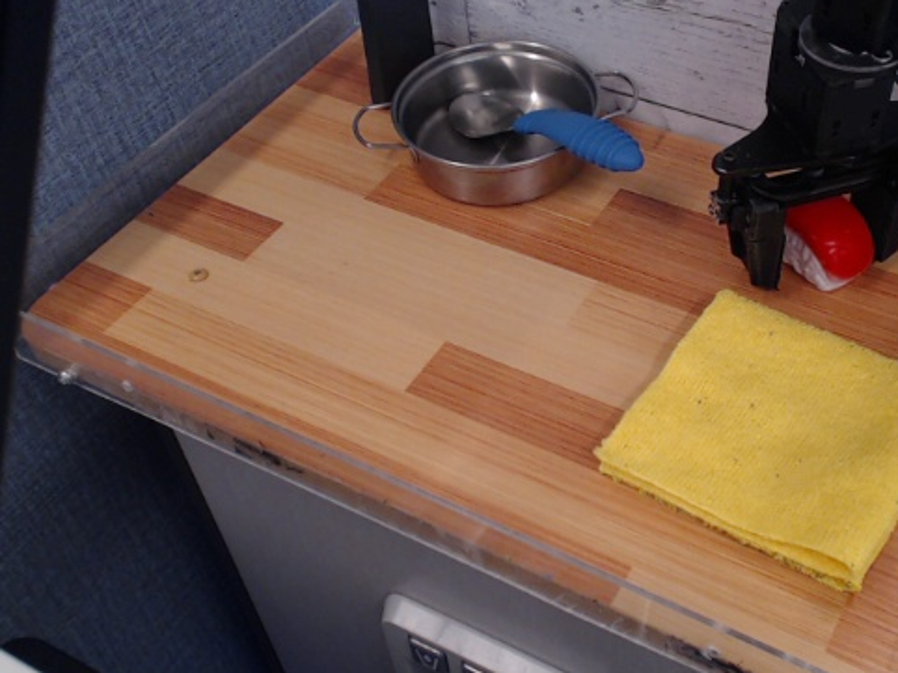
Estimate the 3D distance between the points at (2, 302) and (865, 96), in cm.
32.7
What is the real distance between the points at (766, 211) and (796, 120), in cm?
3.8
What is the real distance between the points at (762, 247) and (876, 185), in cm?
5.7
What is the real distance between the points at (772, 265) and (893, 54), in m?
0.101
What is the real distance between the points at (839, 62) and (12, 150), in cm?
30.5
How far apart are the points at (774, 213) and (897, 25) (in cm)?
8.4
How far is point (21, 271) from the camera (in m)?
0.158
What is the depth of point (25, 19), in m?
0.144
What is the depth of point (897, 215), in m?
0.469
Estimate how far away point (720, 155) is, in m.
0.435
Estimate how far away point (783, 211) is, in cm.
44.2
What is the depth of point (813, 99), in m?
0.425
